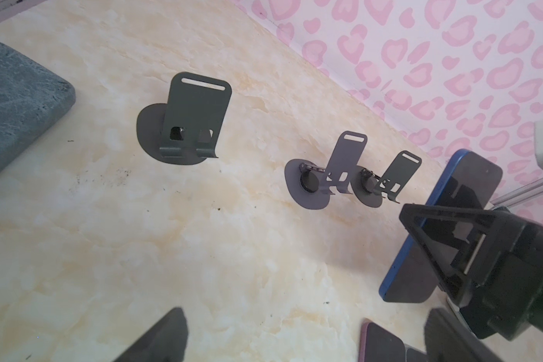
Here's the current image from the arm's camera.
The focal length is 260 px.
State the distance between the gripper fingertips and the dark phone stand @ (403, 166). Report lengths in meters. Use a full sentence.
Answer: The dark phone stand @ (403, 166) is located 0.374 meters from the end effector's fingertips.
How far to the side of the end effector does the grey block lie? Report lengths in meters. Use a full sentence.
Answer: Lining my fingers up with the grey block takes a sideways move of 0.233 meters to the left.
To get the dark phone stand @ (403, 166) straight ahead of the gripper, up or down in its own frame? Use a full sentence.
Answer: For pointing at the dark phone stand @ (403, 166), the required vertical shift in the tool frame is down.
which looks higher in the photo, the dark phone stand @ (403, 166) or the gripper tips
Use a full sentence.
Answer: The dark phone stand @ (403, 166) is higher in the photo.
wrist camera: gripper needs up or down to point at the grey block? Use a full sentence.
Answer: For pointing at the grey block, the required shift in the wrist image is up.
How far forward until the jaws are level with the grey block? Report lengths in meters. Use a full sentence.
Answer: The approach-axis offset between the TCP and the grey block is 0.150 meters.
